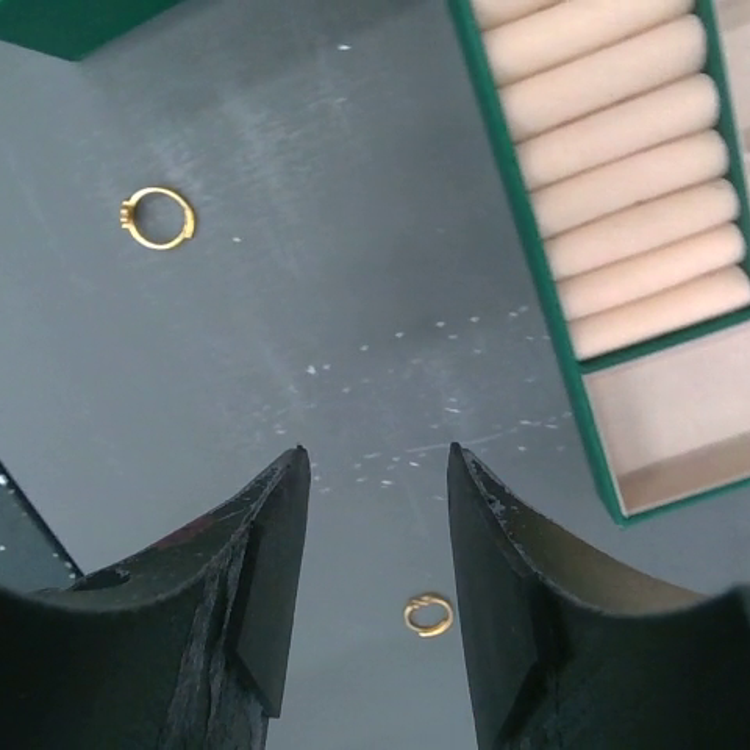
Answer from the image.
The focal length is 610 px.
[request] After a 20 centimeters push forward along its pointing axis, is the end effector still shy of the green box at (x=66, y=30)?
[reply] Nope
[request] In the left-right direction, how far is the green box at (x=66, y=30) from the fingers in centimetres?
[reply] 9.0 centimeters to the left or so.
